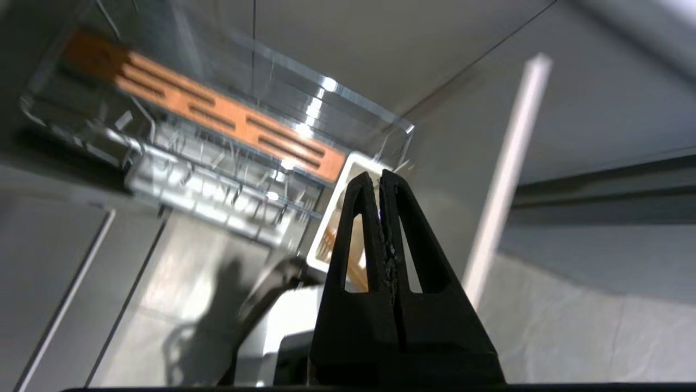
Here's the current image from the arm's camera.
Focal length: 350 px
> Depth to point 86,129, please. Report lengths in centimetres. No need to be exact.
Approx. 48 cm.
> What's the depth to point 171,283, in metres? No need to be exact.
Approx. 0.97 m.
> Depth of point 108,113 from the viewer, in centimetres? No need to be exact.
Approx. 49 cm.
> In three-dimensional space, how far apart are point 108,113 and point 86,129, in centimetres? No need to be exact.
Approx. 4 cm.
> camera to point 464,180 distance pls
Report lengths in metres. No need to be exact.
Approx. 0.35 m.
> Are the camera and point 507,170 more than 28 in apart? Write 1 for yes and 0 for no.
0
